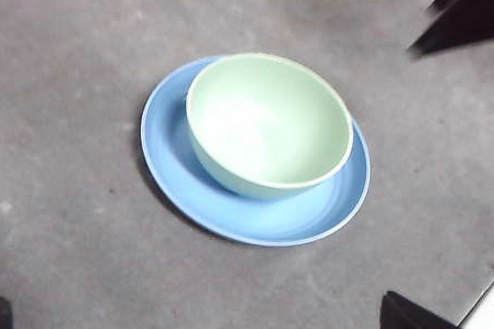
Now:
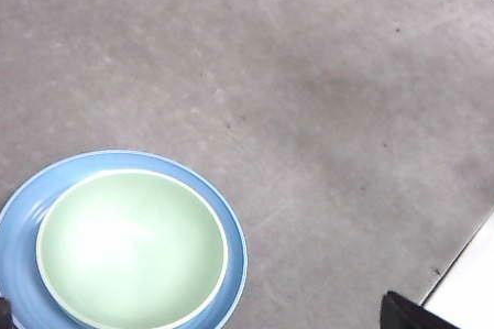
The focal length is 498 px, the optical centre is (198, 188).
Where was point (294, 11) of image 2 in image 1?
out of view
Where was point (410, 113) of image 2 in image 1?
[470, 86]
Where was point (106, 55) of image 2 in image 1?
[137, 9]
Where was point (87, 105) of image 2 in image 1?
[117, 66]
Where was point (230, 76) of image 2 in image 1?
[273, 37]
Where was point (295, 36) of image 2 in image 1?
out of view
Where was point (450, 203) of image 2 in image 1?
out of view
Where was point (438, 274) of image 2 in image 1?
out of view
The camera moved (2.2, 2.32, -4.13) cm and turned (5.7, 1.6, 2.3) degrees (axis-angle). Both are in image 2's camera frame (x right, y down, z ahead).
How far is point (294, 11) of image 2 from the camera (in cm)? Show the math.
Match in image 1: out of view, so can't triangulate
Depth ≈ 72.1 cm
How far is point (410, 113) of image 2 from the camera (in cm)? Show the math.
Match in image 1: (470, 86)
Lens distortion: small
With the camera's turn undone = (470, 86) rotated by (-5.7, -1.6, -2.3) degrees = (445, 128)
Parallax in x = 445 - 410 = 35 px
Pixels from centre = 445 - 198 = 247 px
Depth = (focal length · move right - pixels from centre · move ahead) / parallax = (498 · 2.2 - 247 · (-4.13)) / 35 = (1095.6 - (-1020.11)) / 35 = 2115.71 / 35 = 60.4 cm
